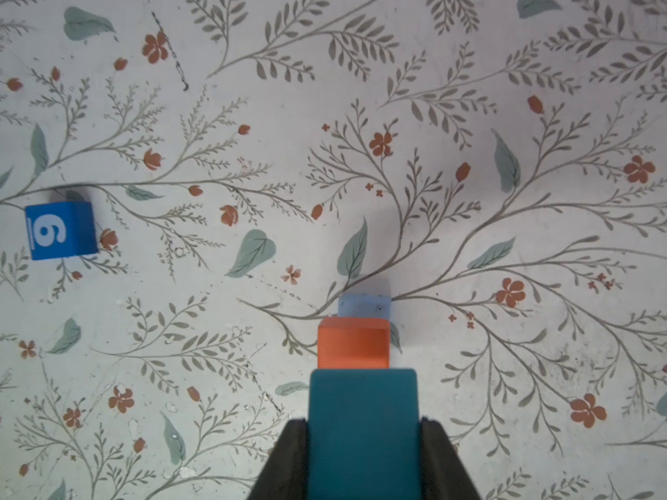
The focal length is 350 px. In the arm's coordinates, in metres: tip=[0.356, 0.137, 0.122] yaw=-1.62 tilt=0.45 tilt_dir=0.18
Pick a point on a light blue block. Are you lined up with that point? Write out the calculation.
Light blue block: pixel (363, 306)
Spot straight below the gripper: (361, 441)
Gap right in the image ~ -0.009 m
Gap up in the image ~ 0.016 m
Image right, in the arm's axes = (cos(yaw), sin(yaw)) = (cos(-1.62), sin(-1.62)) = (-0.049, -0.999)
Image up, in the arm's axes = (-sin(yaw), cos(yaw)) = (0.999, -0.049)
Move = gap right * image right + gap up * image up = -0.009 * (-0.049, -0.999) + 0.016 * (0.999, -0.049) = (0.016, 0.008) m
Goal = tip + move = (0.356, 0.137) + (0.016, 0.008) = (0.372, 0.145) m
Length of the move = sqrt(0.016**2 + 0.008**2) = 0.018 m
Lined up (within 0.02 m)? 0.018 < 0.02, so yes
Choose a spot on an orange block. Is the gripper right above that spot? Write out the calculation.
Orange block: pixel (352, 341)
Spot straight below the gripper: (361, 441)
Gap right in the image ~ -0.009 m
Gap up in the image ~ 0.012 m
Image right, in the arm's axes = (cos(yaw), sin(yaw)) = (cos(-1.62), sin(-1.62)) = (-0.049, -0.999)
Image up, in the arm's axes = (-sin(yaw), cos(yaw)) = (0.999, -0.049)
Move = gap right * image right + gap up * image up = -0.009 * (-0.049, -0.999) + 0.012 * (0.999, -0.049) = (0.012, 0.008) m
Goal = tip + move = (0.356, 0.137) + (0.012, 0.008) = (0.368, 0.145) m
Length of the move = sqrt(0.012**2 + 0.008**2) = 0.014 m
Lined up (within 0.02 m)? 0.014 < 0.02, so yes
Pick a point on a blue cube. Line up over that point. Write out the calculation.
Blue cube: pixel (59, 222)
Spot straight below the gripper: (361, 441)
Gap right in the image ~ -0.182 m
Gap up in the image ~ 0.059 m
Image right, in the arm's axes = (cos(yaw), sin(yaw)) = (cos(-1.62), sin(-1.62)) = (-0.049, -0.999)
Image up, in the arm's axes = (-sin(yaw), cos(yaw)) = (0.999, -0.049)
Move = gap right * image right + gap up * image up = -0.182 * (-0.049, -0.999) + 0.059 * (0.999, -0.049) = (0.068, 0.179) m
Goal = tip + move = (0.356, 0.137) + (0.068, 0.179) = (0.424, 0.316) m
Length of the move = sqrt(0.068**2 + 0.179**2) = 0.191 m
Lined up to begin with (within 0.02 m)? 0.191 >= 0.02, so no
